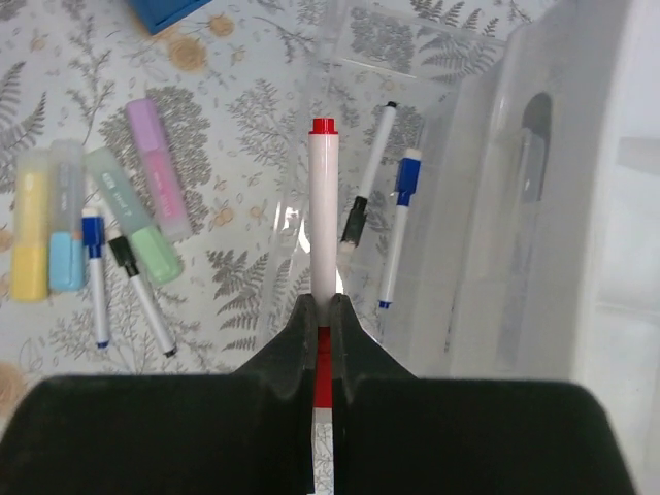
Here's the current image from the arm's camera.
Q: How far back is the point at (483, 111) relative to the point at (298, 331), as seen by the camera?
(1) 331 mm (2) 194 mm (3) 564 mm
A: 2
Q: Is the point at (583, 256) less than 340 mm from the camera?
(1) No (2) Yes
A: 2
Q: What's the z-distance of the point at (256, 292) from the camera?
(1) 344 mm (2) 616 mm
A: 1
